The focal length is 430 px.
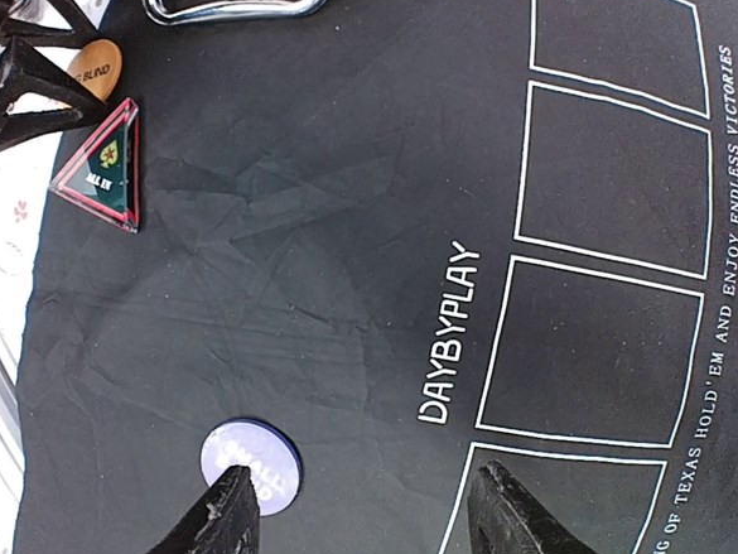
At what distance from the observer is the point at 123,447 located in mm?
183

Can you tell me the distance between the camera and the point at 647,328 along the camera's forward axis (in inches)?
6.09

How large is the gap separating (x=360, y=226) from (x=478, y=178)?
5.2cm

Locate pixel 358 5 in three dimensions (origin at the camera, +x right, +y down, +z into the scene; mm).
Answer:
(-4, -127, 174)

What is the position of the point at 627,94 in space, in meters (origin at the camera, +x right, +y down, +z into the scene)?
(0.117, -0.081, 0.157)

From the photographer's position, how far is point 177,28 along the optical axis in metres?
0.187

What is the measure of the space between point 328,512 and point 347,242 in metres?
0.118

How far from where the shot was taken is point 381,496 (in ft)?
0.548

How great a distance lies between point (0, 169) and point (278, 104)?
8.02 inches

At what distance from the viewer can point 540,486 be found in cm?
15.8

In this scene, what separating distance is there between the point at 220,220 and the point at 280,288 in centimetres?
4.1

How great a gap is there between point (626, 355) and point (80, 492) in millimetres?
289

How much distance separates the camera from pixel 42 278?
0.194 m

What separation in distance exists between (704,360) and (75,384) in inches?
12.18

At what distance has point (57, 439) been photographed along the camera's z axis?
189 millimetres

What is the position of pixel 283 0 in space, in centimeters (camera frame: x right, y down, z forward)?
(-4.2, -13.5, 17.8)

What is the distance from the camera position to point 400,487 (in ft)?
0.545

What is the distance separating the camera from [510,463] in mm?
161
